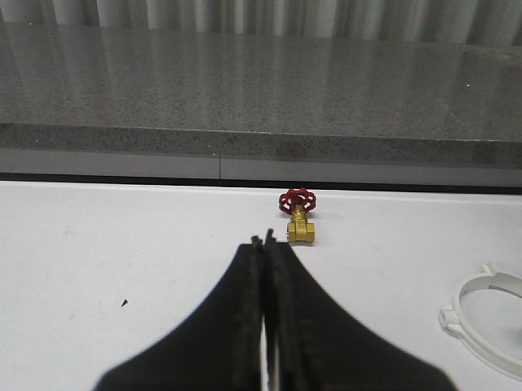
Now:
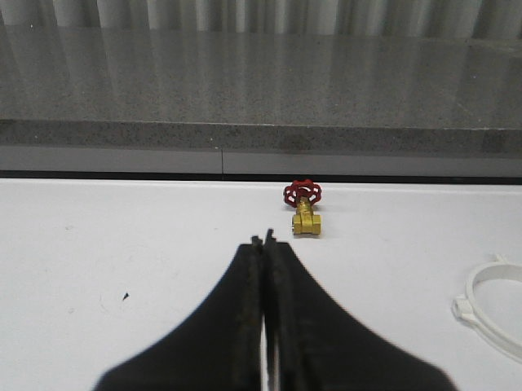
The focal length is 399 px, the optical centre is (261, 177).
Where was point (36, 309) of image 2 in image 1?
[37, 314]
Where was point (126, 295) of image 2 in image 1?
[125, 301]
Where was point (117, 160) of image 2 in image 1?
[116, 164]
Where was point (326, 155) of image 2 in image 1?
[321, 163]
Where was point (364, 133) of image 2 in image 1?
[358, 142]
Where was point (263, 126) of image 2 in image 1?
[260, 134]
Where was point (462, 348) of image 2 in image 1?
[447, 357]
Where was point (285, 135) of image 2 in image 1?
[282, 143]
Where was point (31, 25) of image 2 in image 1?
[29, 22]
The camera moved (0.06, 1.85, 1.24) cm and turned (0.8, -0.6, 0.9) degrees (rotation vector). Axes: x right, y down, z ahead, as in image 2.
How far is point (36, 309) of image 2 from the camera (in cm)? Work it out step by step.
In image 1: (37, 314)
Lens distortion: small
Without the rotation = (37, 314) rotated by (-0.8, 0.6, -0.9) degrees = (44, 323)
Disparity in y = 323 − 309 = 14 px
Pixels from centre = 323 − 177 = 146 px
Depth = (focal length × move down − pixels from centre × move ahead) ÷ disparity = (399 × 1.85 − 146 × 1.24) ÷ 14 = (738.15 − 181.04) ÷ 14 = 557.11 ÷ 14 = 39.8 cm
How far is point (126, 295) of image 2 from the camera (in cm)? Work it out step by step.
In image 1: (125, 301)
Lens distortion: small
Without the rotation = (125, 301) rotated by (-0.8, 0.6, -0.9) degrees = (131, 309)
Disparity in y = 309 − 295 = 14 px
Pixels from centre = 309 − 177 = 132 px
Depth = (focal length × move down − pixels from centre × move ahead) ÷ disparity = (399 × 1.85 − 132 × 1.24) ÷ 14 = (738.15 − 163.68) ÷ 14 = 574.47 ÷ 14 = 41.0 cm
